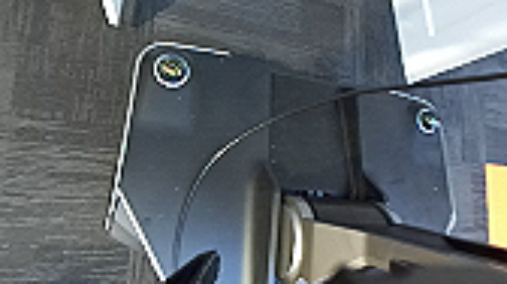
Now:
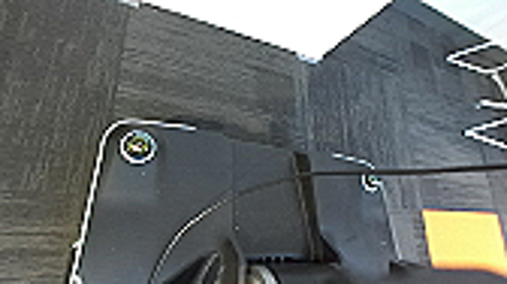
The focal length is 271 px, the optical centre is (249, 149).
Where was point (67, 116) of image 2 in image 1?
[109, 49]
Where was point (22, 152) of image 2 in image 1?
[71, 85]
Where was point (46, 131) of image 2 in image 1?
[91, 65]
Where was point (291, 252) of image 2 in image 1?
[329, 189]
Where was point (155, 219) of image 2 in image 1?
[190, 143]
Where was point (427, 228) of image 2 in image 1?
[487, 183]
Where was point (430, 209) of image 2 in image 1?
[494, 164]
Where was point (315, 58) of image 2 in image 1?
out of view
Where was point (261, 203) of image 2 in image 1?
[299, 137]
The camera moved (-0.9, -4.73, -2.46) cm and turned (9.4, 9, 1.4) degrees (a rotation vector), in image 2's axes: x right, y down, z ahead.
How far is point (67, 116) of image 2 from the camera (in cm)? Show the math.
In image 1: (109, 49)
Lens distortion: small
Without the rotation = (109, 49) rotated by (-9.4, -9, -1.4) degrees = (56, 94)
Disparity in y = 94 - 116 = -22 px
Pixels from centre = 94 - 149 = -55 px
Depth = (focal length * move down - pixels from centre * move ahead) / disparity = (271 * (-4.73) - (-55) * (-2.46)) / (-22) = (-1281.83 - 135.3) / (-22) = -1417.13 / (-22) = 64.4 cm
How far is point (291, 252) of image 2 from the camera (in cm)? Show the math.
In image 1: (329, 189)
Lens distortion: small
Without the rotation = (329, 189) rotated by (-9.4, -9, -1.4) degrees = (288, 232)
Disparity in y = 232 - 252 = -20 px
Pixels from centre = 232 - 149 = 83 px
Depth = (focal length * move down - pixels from centre * move ahead) / disparity = (271 * (-4.73) - 83 * (-2.46)) / (-20) = (-1281.83 - (-204.18)) / (-20) = -1077.65 / (-20) = 53.9 cm
